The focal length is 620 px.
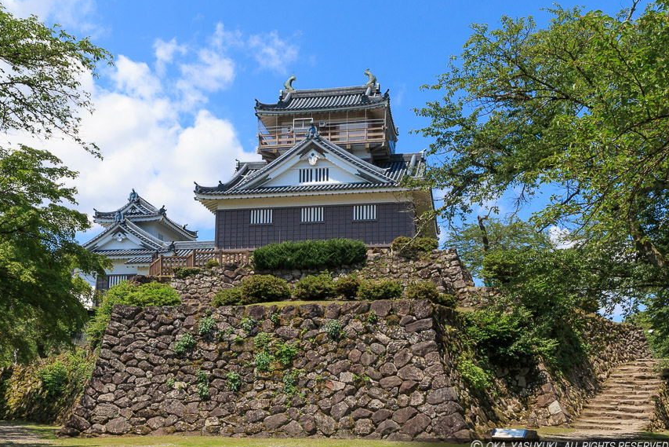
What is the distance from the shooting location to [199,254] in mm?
24197

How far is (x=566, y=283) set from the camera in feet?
41.0

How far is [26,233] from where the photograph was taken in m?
12.3

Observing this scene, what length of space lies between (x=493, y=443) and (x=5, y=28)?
12.9 metres

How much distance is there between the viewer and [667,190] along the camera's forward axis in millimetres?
12592

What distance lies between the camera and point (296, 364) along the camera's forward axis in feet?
53.3

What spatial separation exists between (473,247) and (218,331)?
1805 cm

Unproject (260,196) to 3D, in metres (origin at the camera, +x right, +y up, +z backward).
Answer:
(-3.47, 1.29, -28.76)

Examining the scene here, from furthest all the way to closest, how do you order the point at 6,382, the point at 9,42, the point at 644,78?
the point at 6,382
the point at 9,42
the point at 644,78

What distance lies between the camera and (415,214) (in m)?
28.6

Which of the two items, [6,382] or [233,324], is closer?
[233,324]

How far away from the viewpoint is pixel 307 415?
15444 millimetres

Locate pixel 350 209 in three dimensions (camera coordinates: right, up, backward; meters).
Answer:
(0.76, 0.66, -28.77)

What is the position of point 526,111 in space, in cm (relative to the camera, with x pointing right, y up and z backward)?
(429, 249, -1387)

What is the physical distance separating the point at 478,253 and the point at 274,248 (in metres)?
10.9

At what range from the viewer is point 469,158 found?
14722mm

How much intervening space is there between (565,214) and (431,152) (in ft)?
16.2

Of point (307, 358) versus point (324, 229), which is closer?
point (307, 358)

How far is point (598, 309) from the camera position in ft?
42.7

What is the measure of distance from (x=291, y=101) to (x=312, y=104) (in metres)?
1.63

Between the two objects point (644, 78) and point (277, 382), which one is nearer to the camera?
point (644, 78)

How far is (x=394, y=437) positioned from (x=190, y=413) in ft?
17.6

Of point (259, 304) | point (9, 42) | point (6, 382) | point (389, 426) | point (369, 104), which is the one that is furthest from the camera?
point (369, 104)
